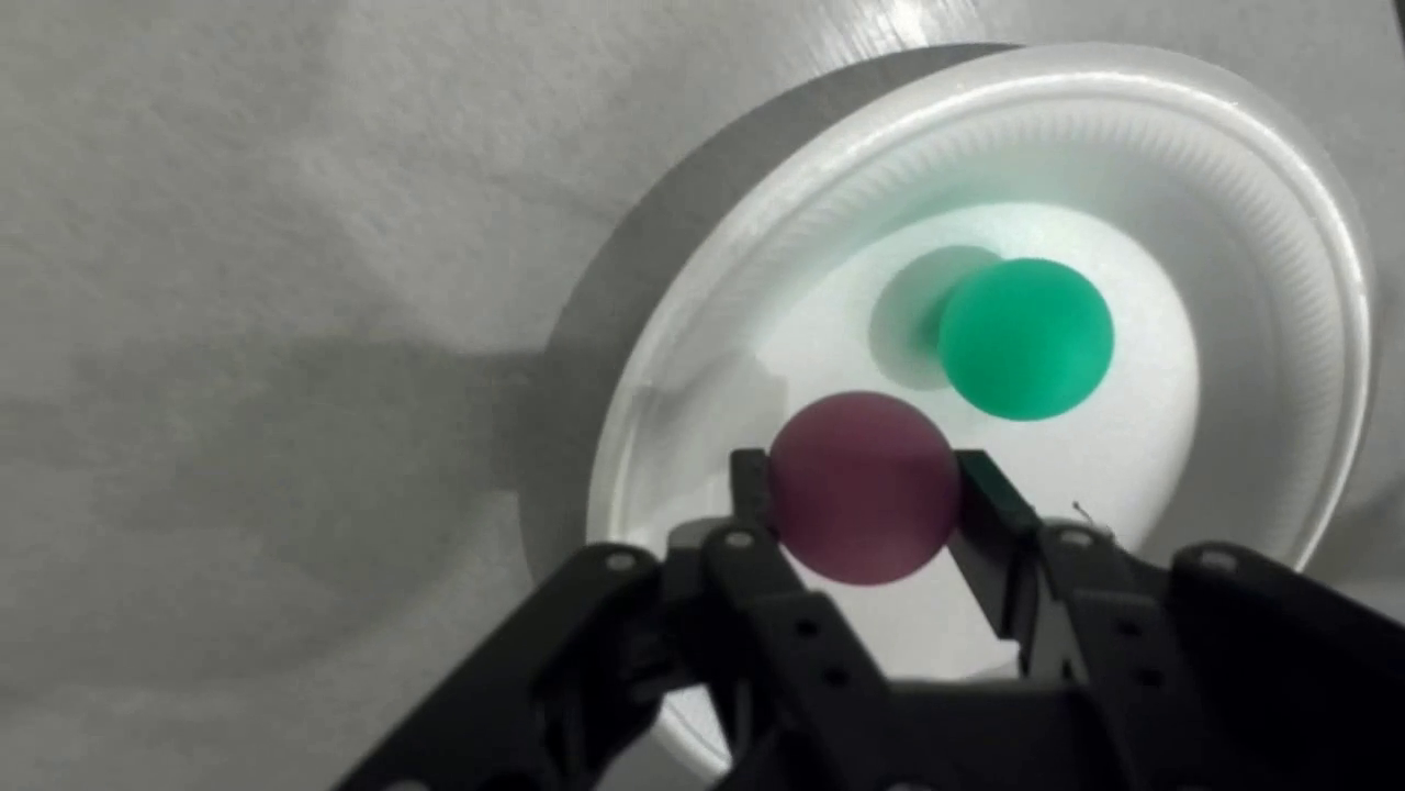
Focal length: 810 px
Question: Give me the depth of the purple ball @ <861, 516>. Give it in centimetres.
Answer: 14.7 cm

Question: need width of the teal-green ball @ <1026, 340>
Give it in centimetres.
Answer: 3.9 cm

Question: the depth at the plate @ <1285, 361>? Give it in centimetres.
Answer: 22.3 cm

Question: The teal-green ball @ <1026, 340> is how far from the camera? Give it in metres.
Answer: 0.180 m

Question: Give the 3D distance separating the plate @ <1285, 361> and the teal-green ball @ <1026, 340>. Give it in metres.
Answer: 0.098 m

